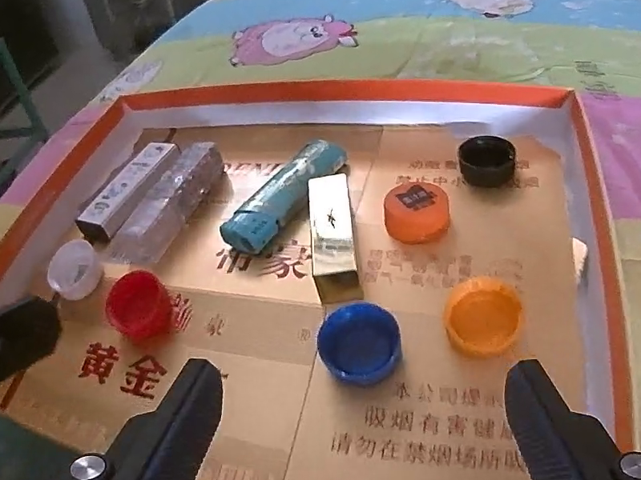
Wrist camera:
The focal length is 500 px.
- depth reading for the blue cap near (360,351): 7.0 inches
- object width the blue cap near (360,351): 1.2 inches
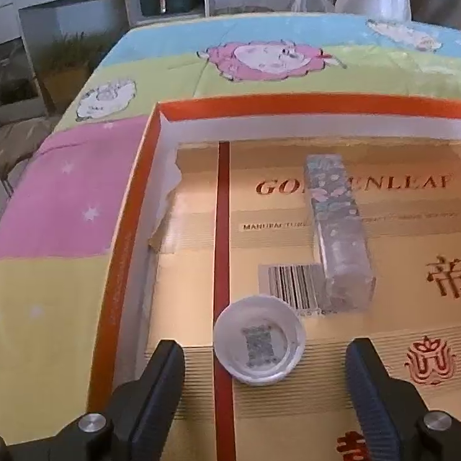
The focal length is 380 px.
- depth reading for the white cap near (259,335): 5.1 inches
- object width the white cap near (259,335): 1.2 inches
